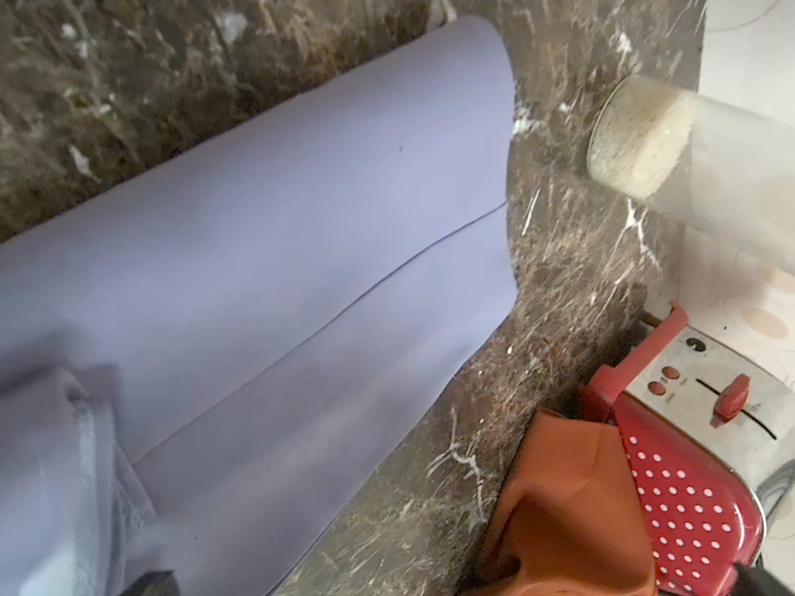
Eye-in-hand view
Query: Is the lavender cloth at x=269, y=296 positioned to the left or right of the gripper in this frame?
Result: Left.
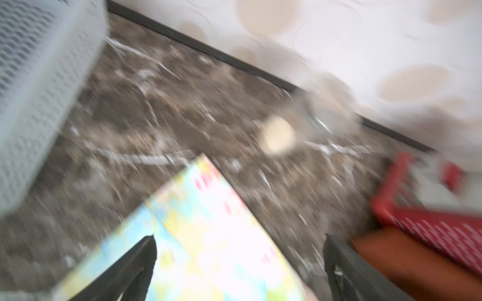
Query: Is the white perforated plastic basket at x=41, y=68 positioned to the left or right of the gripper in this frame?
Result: Left.
